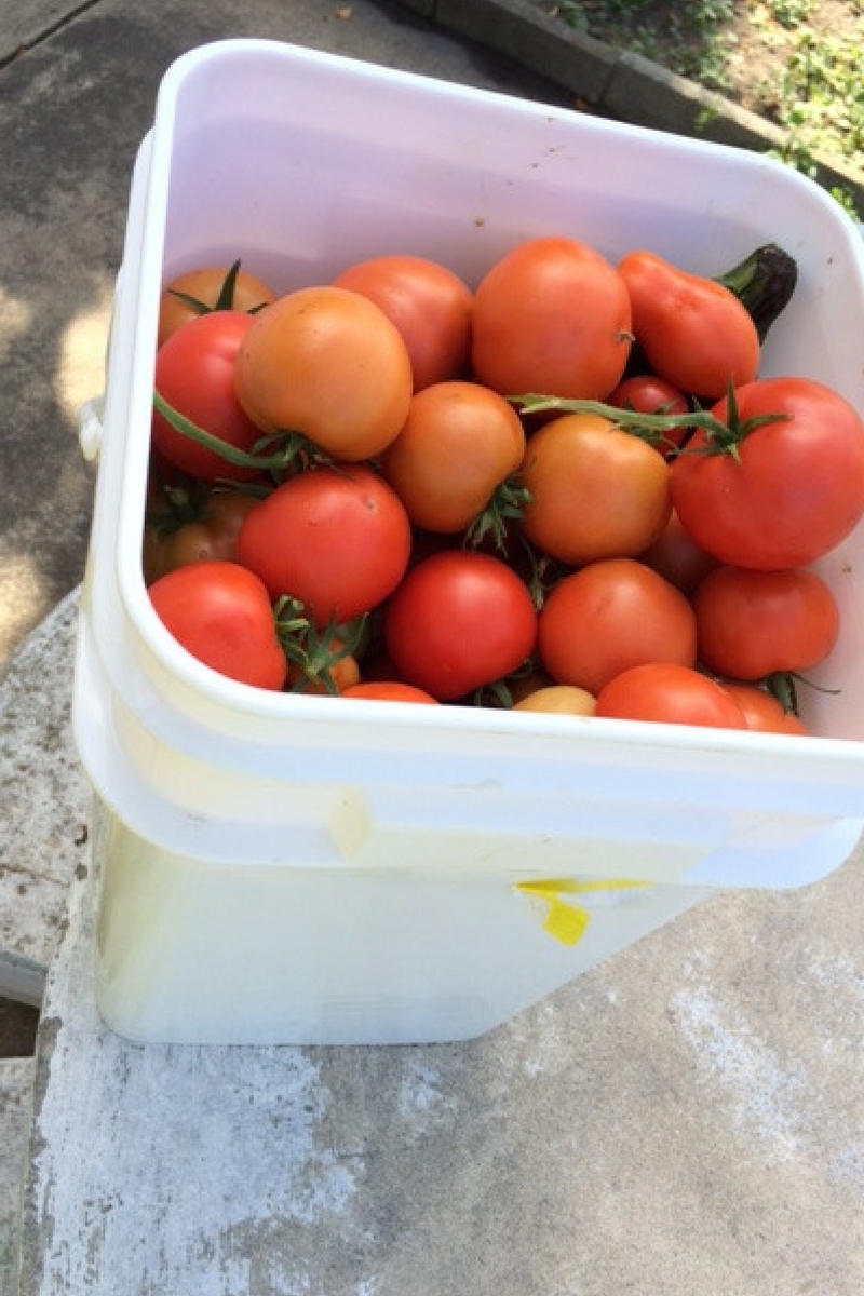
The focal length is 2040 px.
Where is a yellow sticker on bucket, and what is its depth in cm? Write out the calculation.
Location: (570, 914)
Edge pixels: (547, 908), (649, 882)
Apparent size = √((649 − 547)² + (908 − 882)²) = 105 px
True size ≈ 4.1 cm
Distance from the camera = focal length × true size / apparent size = 2040 × 4.1 / 105 = 79.7 cm
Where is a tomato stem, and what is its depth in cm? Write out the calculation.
Location: (660, 421)
Edge pixels: (507, 397), (784, 421)
Apparent size = √((784 − 507)² + (421 − 397)²) = 278 px
True size ≈ 10.8 cm
Distance from the camera = focal length × true size / apparent size = 2040 × 10.8 / 278 = 79.3 cm
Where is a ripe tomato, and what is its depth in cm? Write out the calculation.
Location: (326, 372)
Edge pixels: (253, 323), (403, 421)
Apparent size = √((403 − 253)² + (421 − 323)²) = 179 px
True size ≈ 6.6 cm
Distance from the camera = focal length × true size / apparent size = 2040 × 6.6 / 179 = 75.2 cm
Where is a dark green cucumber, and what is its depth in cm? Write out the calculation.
Location: (764, 284)
Edge pixels: (759, 339), (770, 244)
Apparent size = √((770 − 759)² + (339 − 244)²) = 96 px
True size ≈ 4.1 cm
Distance from the camera = focal length × true size / apparent size = 2040 × 4.1 / 96 = 87.1 cm
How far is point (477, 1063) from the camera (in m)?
0.987
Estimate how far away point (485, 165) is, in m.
0.876
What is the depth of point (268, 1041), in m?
0.961
